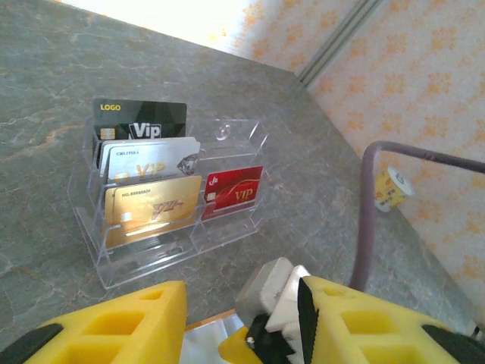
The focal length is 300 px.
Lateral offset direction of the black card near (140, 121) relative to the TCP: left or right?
left
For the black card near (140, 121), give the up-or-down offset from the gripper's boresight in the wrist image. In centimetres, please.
up by 1.0 cm
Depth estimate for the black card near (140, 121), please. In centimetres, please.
24.8 cm
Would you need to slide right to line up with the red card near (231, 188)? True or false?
false
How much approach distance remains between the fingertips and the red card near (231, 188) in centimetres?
22.3 cm
